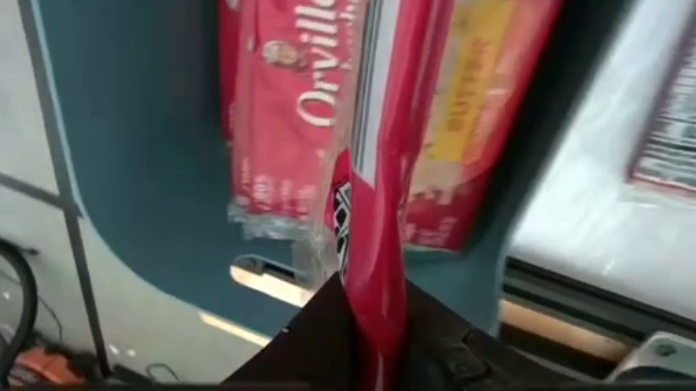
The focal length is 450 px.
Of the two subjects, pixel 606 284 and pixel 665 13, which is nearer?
pixel 665 13

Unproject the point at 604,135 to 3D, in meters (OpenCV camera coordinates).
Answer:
(0.126, -0.030, 0.223)

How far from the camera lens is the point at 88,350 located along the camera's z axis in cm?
205.1

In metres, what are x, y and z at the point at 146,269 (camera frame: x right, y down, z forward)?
(-0.095, 0.035, 0.204)

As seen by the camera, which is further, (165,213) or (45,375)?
(45,375)

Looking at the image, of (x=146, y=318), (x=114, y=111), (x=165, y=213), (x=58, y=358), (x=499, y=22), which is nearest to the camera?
(x=499, y=22)

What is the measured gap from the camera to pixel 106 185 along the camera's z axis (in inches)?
7.53

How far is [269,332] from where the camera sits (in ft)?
0.638

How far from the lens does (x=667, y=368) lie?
25.0 centimetres

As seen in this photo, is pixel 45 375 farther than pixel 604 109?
Yes

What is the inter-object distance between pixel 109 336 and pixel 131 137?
6.822 ft

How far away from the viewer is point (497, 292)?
176 mm

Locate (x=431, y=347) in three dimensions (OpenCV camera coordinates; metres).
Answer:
(0.013, 0.024, 0.069)

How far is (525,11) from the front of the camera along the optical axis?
0.495ft

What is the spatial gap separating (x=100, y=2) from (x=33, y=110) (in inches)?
62.68

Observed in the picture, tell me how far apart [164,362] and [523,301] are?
1.947 m

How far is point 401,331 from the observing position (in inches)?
3.07

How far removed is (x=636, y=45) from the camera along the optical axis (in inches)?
7.95

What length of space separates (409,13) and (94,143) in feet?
0.527

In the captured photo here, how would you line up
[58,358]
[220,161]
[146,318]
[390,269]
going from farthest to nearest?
[58,358], [146,318], [220,161], [390,269]

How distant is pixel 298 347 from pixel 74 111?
154mm

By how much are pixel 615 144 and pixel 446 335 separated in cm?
19.9

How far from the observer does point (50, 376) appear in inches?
75.57
